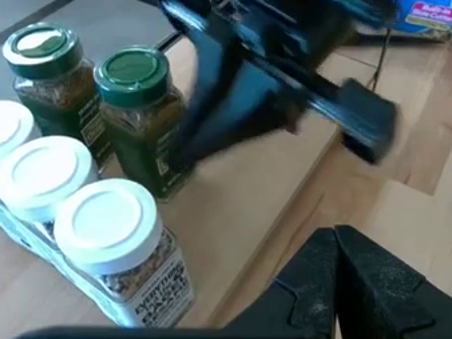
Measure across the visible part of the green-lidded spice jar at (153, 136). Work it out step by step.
True size ≈ 10.8 cm
Edge pixels: (120, 51), (175, 191)
Size in the image = √((175 - 120)² + (191 - 51)²) = 150 px
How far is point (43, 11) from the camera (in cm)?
195.2
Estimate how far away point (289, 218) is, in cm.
37.6
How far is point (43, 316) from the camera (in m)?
0.273
